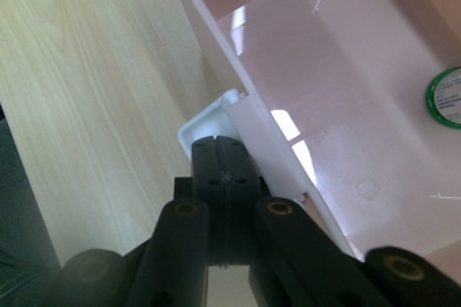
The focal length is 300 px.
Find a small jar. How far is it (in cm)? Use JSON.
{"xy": [453, 87], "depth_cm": 17.4}
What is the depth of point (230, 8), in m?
0.216
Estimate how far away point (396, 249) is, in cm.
6.1
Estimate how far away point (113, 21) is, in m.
0.238
